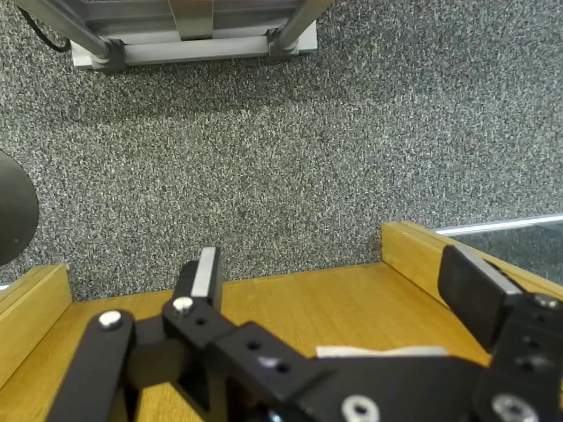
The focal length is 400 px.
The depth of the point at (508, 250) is 127.5 cm.
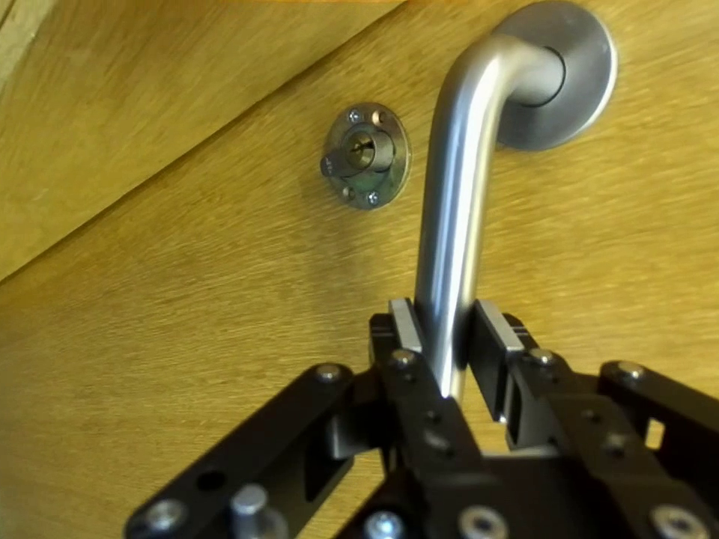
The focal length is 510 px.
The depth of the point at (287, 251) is 28.3 cm.
